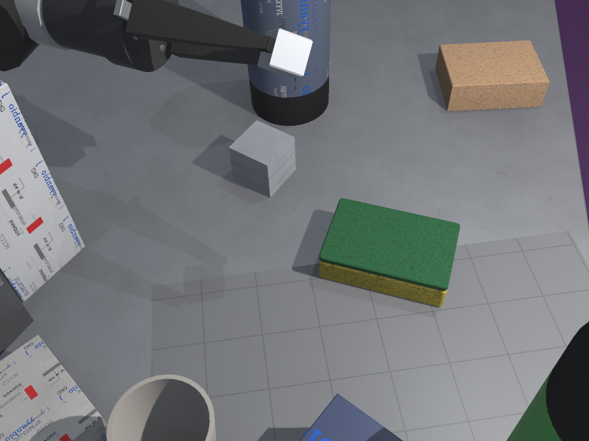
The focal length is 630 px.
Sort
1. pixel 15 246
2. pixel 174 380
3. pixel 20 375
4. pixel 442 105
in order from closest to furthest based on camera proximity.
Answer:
pixel 174 380 → pixel 20 375 → pixel 15 246 → pixel 442 105

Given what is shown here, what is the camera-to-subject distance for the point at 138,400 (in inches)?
15.89

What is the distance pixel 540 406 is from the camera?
0.339 m

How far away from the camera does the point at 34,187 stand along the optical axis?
0.509m

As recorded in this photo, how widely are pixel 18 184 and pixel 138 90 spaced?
277mm

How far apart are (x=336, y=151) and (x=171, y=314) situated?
0.246m

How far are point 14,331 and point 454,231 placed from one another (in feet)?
1.261

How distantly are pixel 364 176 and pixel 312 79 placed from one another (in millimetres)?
114

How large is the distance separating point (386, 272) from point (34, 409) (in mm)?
289

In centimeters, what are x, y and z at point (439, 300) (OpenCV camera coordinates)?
(12.2, 6.8, 53.3)

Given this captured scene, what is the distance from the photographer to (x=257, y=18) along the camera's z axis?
1.959ft

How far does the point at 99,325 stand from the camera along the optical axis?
54.0 cm

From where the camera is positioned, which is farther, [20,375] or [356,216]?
[356,216]

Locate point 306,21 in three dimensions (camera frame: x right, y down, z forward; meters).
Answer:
(0.011, -0.188, 0.596)

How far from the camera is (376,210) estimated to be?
1.871 feet

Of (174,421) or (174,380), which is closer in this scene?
(174,380)

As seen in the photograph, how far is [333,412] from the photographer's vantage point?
0.421 meters

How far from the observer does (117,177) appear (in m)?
0.650

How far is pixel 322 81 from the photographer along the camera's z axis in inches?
26.30

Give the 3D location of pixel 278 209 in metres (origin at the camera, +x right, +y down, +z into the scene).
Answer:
(-0.015, -0.011, 0.617)

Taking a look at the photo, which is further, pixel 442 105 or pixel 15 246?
pixel 442 105

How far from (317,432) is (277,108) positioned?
370mm

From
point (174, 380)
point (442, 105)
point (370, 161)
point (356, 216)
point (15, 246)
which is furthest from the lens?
point (442, 105)
